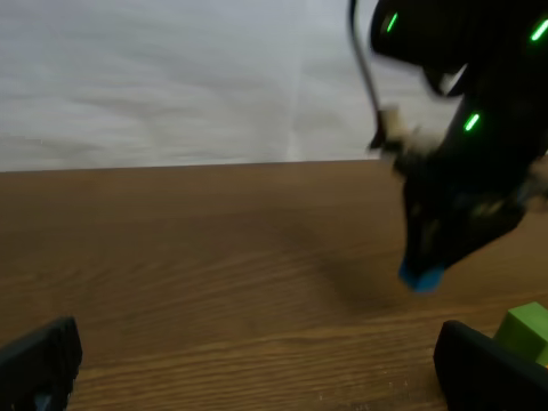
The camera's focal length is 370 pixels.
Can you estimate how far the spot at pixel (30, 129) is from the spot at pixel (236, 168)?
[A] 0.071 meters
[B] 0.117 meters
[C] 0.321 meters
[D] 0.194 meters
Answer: C
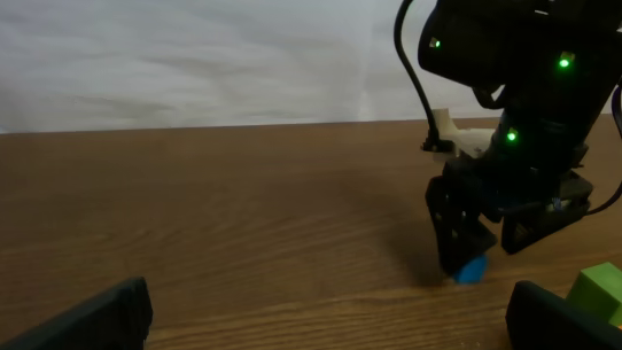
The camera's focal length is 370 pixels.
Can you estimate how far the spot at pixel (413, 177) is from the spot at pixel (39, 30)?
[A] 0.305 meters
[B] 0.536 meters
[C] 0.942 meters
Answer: B
